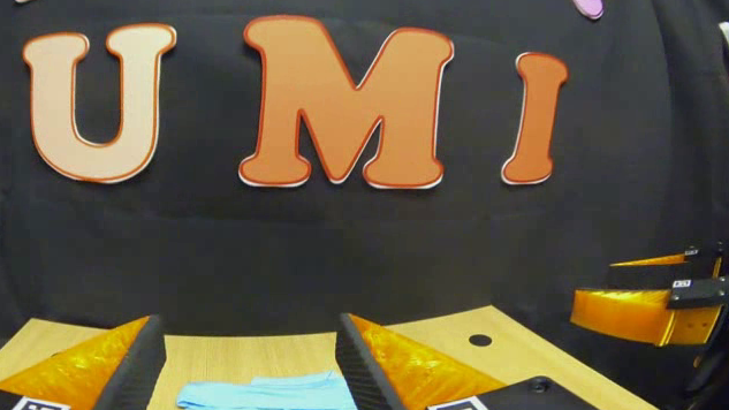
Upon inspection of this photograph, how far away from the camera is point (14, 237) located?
0.484m

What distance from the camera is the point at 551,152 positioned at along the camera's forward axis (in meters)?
0.778

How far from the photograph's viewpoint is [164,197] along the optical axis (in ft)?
1.837

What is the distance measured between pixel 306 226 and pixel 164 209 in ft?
0.843

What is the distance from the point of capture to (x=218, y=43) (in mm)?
514

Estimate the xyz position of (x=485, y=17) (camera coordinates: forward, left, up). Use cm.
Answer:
(63.7, -27.9, 40.6)

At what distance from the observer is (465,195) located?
0.732m

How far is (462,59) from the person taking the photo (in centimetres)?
64.2

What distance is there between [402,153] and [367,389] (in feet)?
1.896

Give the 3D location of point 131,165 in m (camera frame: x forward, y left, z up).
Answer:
(0.528, 0.390, 0.072)

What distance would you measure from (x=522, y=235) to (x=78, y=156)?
0.953 meters

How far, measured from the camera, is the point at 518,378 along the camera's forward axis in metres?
0.600

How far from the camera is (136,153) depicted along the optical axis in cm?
52.5

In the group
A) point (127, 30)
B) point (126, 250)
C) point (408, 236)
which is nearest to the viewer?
point (127, 30)

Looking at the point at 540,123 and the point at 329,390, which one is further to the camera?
the point at 540,123

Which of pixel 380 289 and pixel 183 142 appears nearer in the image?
pixel 183 142

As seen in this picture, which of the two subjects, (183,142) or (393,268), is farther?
(393,268)

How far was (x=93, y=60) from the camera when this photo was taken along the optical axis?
458 mm

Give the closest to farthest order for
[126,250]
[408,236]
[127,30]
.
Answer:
[127,30], [126,250], [408,236]

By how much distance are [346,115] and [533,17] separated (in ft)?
1.748

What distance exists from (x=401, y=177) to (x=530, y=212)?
0.368 meters

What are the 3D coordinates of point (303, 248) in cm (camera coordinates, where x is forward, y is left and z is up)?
(66.6, 10.9, -9.1)

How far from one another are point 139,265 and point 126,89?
37.2 centimetres
